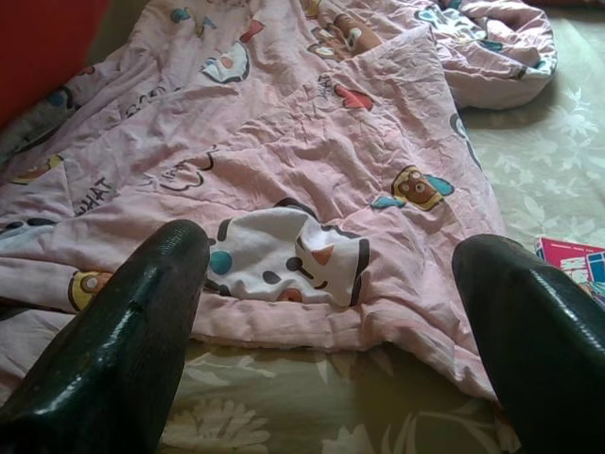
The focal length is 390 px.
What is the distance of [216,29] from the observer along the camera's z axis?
86.2 centimetres

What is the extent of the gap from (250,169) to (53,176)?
0.853ft

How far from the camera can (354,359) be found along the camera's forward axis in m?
0.370

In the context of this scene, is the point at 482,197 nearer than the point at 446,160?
Yes

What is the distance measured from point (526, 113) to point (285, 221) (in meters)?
0.505

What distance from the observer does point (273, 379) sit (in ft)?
1.194

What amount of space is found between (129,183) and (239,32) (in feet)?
1.606

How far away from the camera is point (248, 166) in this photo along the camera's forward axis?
49.3 centimetres

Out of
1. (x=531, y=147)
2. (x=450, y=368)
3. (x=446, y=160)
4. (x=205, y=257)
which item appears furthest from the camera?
(x=531, y=147)

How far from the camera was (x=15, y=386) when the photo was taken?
32.2cm

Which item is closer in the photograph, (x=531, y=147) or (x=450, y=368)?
(x=450, y=368)

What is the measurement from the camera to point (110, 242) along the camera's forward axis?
1.331 ft

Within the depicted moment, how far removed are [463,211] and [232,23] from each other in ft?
2.305

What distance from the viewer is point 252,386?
362 millimetres

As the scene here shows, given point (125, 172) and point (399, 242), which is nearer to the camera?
point (399, 242)

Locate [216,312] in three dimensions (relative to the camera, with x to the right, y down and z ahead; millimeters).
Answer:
(-90, 86, 384)

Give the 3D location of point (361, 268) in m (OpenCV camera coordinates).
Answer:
(0.056, 0.041, 0.380)

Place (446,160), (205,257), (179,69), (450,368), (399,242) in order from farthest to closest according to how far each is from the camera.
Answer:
(179,69) > (446,160) > (399,242) > (450,368) > (205,257)

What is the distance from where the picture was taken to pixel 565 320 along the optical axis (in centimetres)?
6.2

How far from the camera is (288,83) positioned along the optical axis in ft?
2.223

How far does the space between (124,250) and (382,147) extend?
0.355 metres

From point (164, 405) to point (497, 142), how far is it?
65.7 centimetres

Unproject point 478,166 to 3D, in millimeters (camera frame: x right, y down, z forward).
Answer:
(238, -83, 519)
